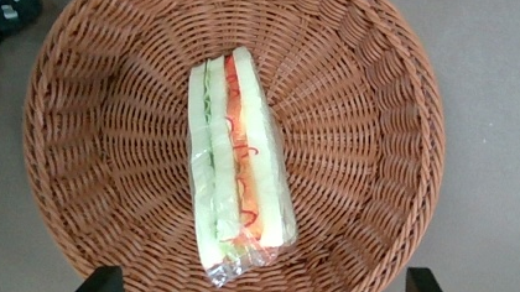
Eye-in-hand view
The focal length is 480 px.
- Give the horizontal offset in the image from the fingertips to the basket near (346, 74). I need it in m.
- Probably 0.044 meters right.
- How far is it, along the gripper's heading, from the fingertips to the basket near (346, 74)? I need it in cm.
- 20.7 centimeters along the approach axis.
